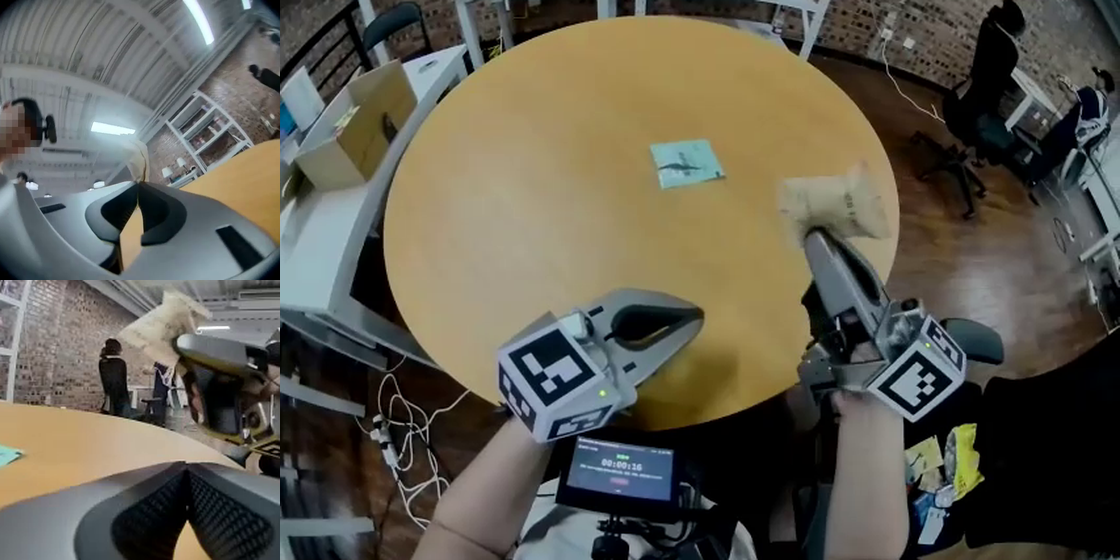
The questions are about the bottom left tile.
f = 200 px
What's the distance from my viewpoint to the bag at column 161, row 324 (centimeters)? 17.2 centimeters
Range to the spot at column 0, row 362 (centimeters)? 193.8 centimeters
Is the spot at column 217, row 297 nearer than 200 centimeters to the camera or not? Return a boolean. False
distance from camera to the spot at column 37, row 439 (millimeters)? 377 millimeters
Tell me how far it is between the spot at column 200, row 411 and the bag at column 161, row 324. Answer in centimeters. 10.1 centimeters
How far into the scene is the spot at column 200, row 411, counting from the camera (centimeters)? 21.1 centimeters
